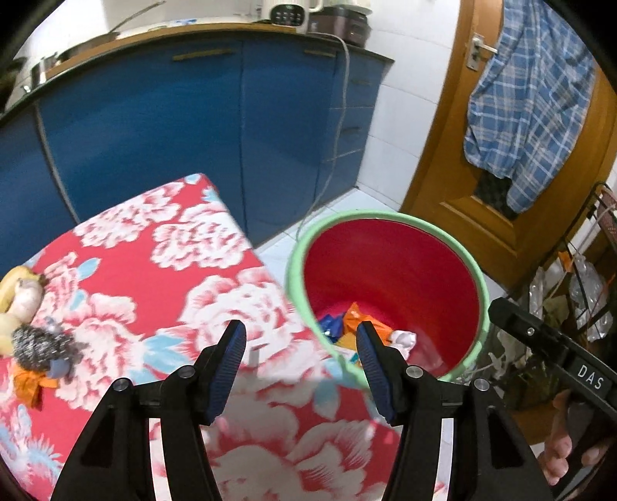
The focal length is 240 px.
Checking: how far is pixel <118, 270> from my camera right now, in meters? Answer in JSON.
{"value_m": 0.193}
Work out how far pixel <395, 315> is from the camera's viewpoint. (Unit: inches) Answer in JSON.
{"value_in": 16.7}
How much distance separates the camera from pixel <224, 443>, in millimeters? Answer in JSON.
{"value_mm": 117}
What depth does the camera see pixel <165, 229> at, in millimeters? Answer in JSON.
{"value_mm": 236}
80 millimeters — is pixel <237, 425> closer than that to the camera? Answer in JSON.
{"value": false}
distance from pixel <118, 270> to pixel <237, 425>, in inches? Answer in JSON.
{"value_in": 7.5}
